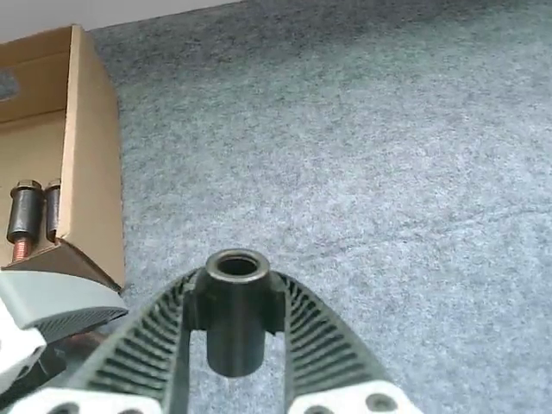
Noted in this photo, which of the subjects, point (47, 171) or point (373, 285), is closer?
point (373, 285)

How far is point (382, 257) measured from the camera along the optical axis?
229 millimetres

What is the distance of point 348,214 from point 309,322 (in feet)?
0.508

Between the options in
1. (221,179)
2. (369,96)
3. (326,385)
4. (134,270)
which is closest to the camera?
(326,385)

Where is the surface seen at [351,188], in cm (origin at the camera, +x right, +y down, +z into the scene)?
(5.4, -0.8, 25.9)

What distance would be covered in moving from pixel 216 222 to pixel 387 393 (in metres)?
0.188

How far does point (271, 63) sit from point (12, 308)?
26.8 cm

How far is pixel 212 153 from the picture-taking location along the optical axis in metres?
0.288

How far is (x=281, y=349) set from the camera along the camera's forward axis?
20.5 centimetres

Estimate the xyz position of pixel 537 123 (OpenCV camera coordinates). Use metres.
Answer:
(0.186, -0.053, 0.272)

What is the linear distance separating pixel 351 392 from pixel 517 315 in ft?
0.558

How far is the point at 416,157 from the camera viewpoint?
26.8 centimetres

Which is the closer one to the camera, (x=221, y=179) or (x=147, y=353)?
(x=147, y=353)

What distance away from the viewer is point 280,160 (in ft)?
0.911

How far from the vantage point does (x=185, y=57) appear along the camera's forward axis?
35.8cm

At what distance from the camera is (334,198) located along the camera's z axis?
255mm

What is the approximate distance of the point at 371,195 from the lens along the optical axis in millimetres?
254

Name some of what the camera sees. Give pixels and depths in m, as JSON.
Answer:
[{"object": "black sleeve", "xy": [235, 318], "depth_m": 0.110}, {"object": "box", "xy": [82, 155], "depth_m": 0.221}]
